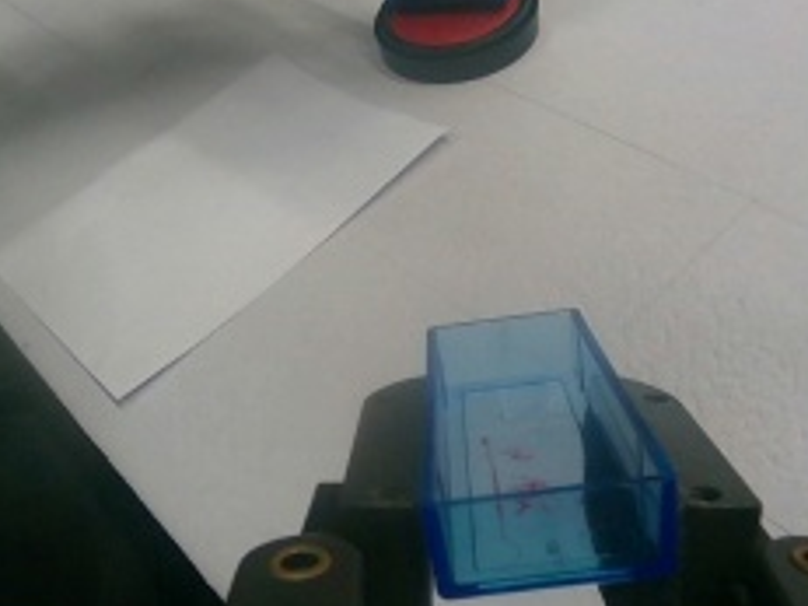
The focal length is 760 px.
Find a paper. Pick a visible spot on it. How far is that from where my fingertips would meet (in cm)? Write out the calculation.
Where the fingertips would meet: pixel (506, 442), depth ~ 11.2 cm
Paper: pixel (152, 257), depth ~ 27.6 cm
Forward = object depth - fingertip depth = 27.6 - 11.2 = 16.4 cm
Right of the fingertips ~ -11.6 cm
Down from the fingertips ~ -5.7 cm
Straight-line distance = sqrt(forward**2 + right**2 + down**2) = sqrt(16.4**2 + (-11.6)**2 + (-5.7)**2) = 20.9 cm
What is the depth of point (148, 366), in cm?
24.7
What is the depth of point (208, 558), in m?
0.20
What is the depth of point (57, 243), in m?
0.29
